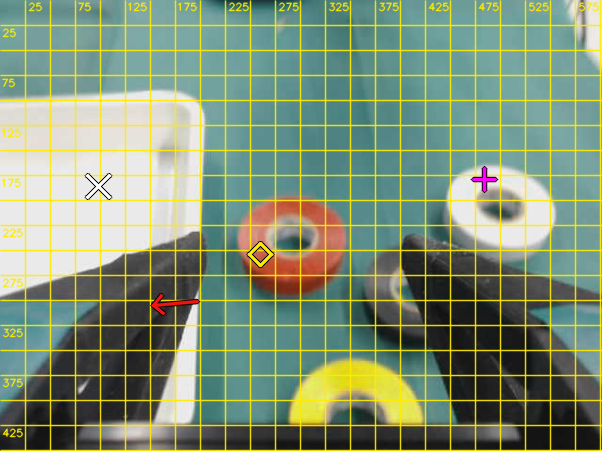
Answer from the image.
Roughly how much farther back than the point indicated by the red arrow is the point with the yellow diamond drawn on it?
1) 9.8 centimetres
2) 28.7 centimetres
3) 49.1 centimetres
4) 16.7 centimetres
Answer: 2
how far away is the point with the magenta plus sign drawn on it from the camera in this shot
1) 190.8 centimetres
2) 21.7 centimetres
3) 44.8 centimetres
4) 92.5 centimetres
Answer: 3
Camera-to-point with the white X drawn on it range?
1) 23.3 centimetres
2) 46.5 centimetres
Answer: 2
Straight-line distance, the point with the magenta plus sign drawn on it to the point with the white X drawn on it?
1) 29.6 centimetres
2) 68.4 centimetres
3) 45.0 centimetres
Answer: 1
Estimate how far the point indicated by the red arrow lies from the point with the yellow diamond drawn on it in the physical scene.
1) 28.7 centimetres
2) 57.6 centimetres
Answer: 1
